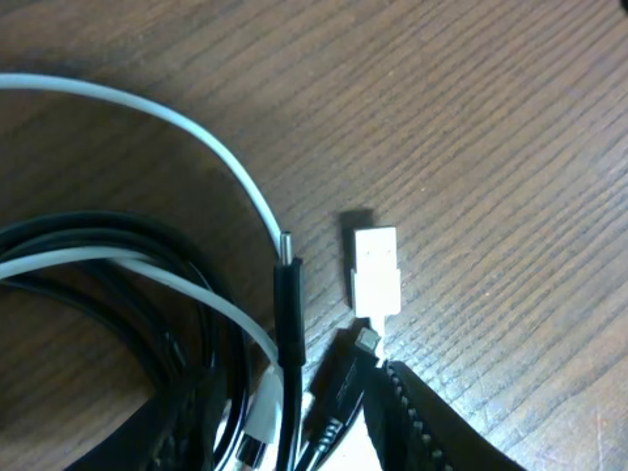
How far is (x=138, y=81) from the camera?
0.363 ft

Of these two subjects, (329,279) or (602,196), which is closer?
(329,279)

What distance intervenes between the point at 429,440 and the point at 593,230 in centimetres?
12.3

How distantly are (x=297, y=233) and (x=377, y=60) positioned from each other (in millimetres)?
58

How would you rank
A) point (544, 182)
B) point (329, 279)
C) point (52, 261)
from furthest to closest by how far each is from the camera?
point (544, 182) > point (329, 279) > point (52, 261)

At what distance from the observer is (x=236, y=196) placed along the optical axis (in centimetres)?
11.9

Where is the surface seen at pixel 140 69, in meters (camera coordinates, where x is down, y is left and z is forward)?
(-0.044, 0.046, 0.111)

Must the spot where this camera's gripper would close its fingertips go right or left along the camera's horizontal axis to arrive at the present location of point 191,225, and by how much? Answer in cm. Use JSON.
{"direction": "left", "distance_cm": 2.9}

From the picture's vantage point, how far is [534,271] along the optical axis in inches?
5.78

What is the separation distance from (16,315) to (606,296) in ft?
0.615

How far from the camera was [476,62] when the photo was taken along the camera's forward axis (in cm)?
13.9

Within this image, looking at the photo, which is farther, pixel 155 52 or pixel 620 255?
pixel 620 255

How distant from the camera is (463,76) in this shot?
138 mm

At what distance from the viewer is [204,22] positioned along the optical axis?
0.377 feet

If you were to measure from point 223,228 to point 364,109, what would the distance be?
5.5cm

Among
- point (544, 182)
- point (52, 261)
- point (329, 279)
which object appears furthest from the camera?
point (544, 182)

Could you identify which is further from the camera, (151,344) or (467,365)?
(467,365)

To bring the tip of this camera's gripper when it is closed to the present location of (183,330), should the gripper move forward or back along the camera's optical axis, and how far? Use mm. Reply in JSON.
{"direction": "forward", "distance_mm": 19}

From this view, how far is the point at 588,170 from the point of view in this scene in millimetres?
152

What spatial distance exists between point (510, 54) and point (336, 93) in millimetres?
63

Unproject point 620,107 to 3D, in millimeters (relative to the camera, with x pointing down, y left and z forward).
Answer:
(-46, -110, 155)

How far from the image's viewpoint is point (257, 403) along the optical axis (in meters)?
0.115

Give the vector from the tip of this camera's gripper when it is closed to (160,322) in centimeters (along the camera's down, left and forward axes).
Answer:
(-1.1, 3.6, 1.6)

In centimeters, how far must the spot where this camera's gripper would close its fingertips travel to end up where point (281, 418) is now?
2.4

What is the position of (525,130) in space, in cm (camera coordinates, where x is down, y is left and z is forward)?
(-3.5, -7.1, 14.4)

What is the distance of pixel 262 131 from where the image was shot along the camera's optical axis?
0.394 ft

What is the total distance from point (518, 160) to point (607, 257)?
5.1 centimetres
